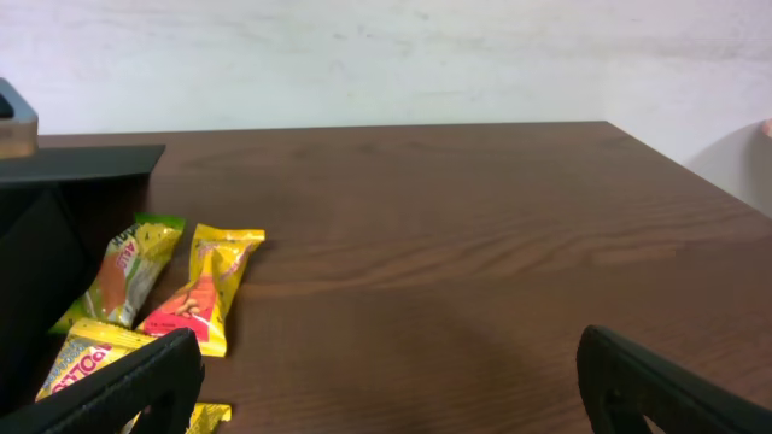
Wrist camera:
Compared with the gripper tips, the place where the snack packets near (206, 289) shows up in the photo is higher.
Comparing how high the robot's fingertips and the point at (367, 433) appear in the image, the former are higher.
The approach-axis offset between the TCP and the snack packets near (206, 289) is 16.0cm.
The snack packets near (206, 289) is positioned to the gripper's left.
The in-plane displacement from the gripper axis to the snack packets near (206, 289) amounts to 12.7cm left and 9.4cm down.
